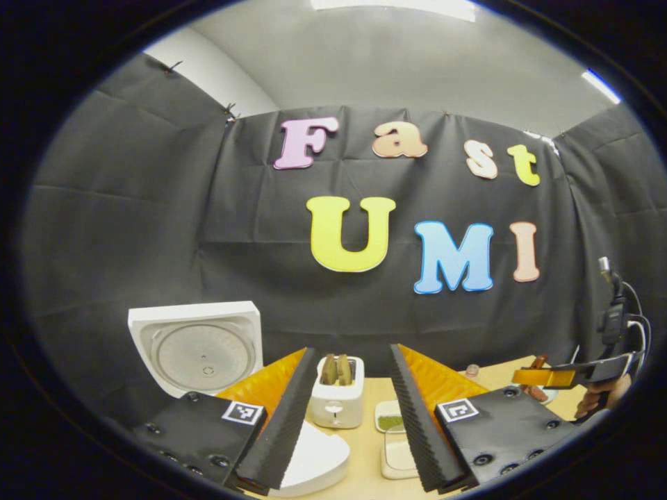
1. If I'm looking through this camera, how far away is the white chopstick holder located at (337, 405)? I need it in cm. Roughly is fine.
43 cm
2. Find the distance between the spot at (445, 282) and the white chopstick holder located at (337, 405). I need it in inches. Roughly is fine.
27 in
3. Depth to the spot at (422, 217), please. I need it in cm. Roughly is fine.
85 cm
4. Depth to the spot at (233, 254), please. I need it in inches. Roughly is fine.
36 in
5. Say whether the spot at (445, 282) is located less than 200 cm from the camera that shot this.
yes
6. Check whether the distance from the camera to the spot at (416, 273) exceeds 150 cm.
no
